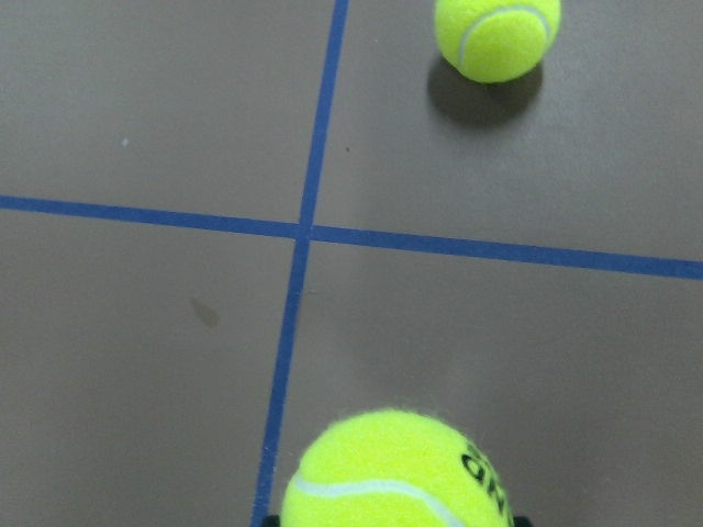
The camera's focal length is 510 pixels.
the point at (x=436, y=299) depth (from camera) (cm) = 33.6
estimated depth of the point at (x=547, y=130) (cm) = 34.0
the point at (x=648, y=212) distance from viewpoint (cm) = 31.6
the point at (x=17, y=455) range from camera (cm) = 37.5
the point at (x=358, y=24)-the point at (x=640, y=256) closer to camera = point at (x=640, y=256)
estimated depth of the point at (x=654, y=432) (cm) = 29.4
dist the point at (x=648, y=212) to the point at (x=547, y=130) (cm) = 8.3
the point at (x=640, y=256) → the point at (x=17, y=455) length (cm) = 45.6
